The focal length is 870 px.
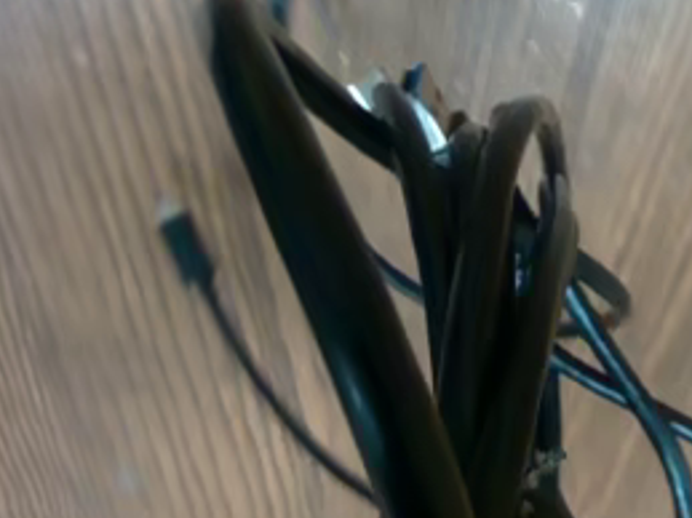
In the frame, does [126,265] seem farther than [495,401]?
Yes

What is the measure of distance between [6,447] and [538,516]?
38.6 centimetres

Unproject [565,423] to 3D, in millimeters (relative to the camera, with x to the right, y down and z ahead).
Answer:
(112, 84, 437)

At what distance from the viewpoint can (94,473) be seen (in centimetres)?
44.3

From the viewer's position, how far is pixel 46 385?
39.8cm

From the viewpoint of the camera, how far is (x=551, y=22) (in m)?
0.28

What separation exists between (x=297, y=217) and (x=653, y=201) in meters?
0.29

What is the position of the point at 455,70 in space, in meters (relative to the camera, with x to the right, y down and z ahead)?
(0.038, -0.065, 0.297)

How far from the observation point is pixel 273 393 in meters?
0.41

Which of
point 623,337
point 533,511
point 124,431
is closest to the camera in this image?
point 533,511

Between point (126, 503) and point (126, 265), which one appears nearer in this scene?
point (126, 265)

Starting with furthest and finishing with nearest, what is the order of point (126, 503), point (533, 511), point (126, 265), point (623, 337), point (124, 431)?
point (126, 503)
point (124, 431)
point (623, 337)
point (126, 265)
point (533, 511)

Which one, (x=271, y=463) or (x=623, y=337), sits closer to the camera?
(x=623, y=337)

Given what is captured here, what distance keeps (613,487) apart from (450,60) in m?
0.30

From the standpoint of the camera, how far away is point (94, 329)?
0.38 metres

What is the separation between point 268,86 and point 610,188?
277 millimetres

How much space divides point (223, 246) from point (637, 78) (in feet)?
0.56

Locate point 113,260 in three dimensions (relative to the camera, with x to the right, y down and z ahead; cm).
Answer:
(-8.7, 0.0, 35.2)

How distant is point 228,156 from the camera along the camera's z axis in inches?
12.58

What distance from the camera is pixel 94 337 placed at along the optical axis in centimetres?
38.0

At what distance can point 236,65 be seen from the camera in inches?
3.23

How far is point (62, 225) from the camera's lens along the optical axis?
0.34 metres

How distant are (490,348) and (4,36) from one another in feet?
0.79
